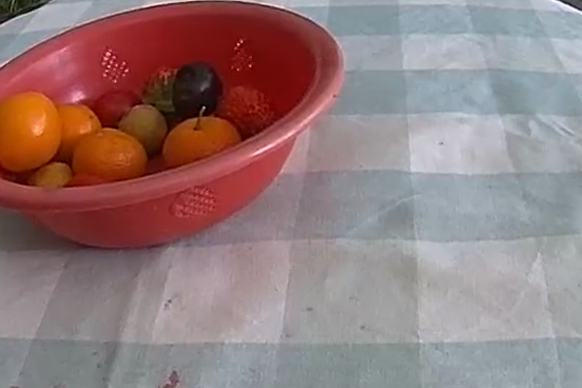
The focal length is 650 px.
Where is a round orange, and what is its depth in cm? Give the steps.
Position in the image: (198, 137)
Opposite edges: (163, 152), (231, 125)
Apparent size = √((231 − 163)² + (152 − 125)²) = 73 px
Actual size ≈ 3.6 cm
Depth = focal length × actual size / apparent size = 650 × 3.6 / 73 = 32.1 cm
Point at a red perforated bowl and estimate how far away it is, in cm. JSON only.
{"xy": [268, 46], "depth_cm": 34.3}
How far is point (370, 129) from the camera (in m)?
0.346
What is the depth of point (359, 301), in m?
0.261
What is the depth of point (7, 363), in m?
0.248
